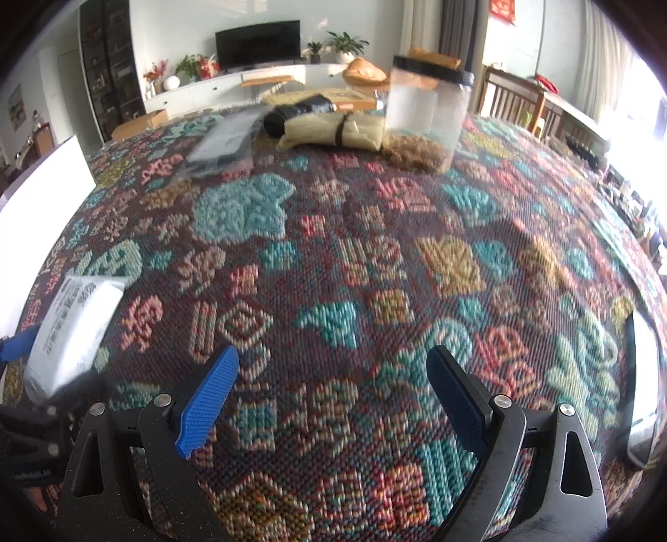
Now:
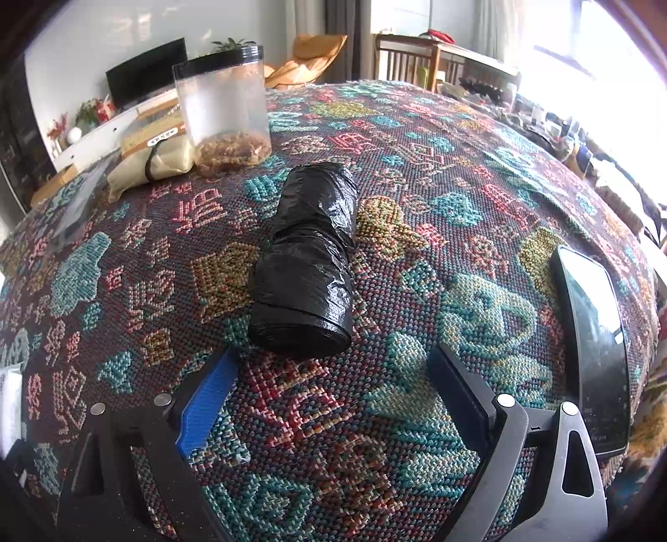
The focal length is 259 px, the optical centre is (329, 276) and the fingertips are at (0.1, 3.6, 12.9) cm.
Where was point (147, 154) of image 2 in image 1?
[338, 119]
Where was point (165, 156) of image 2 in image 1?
[363, 128]
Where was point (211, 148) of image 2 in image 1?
[409, 142]
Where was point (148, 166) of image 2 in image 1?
[340, 129]
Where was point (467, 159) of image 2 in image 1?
[582, 224]
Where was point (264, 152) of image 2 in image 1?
[447, 165]
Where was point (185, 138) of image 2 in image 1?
[381, 121]
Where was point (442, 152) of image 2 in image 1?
[567, 212]
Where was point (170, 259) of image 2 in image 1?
[387, 229]
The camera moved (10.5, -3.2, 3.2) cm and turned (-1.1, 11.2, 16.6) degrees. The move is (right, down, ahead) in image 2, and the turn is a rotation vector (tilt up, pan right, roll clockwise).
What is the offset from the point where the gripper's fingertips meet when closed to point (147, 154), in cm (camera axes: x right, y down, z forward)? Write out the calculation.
Match in image 1: (338, 119)
Lens distortion: too large to triangulate
Depth by eye ≈ 19.8 cm
Right of the camera ≈ -19.1 cm
Down from the camera ≈ -12.7 cm
Offset = (right, down, depth) - fingertips = (-19.1, -12.7, 19.8) - (0.1, 3.6, 12.9) = (-19.2, -16.3, 6.9) cm
Between the fingers? no
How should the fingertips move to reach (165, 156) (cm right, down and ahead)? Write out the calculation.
Match in image 1: (363, 128)
Lens distortion: too large to triangulate
Depth by eye ≈ 19.6 cm
Right of the camera ≈ -16.2 cm
Down from the camera ≈ -11.8 cm
Offset = (right, down, depth) - fingertips = (-16.2, -11.8, 19.6) - (0.1, 3.6, 12.9) = (-16.3, -15.4, 6.7) cm
Between the fingers? no
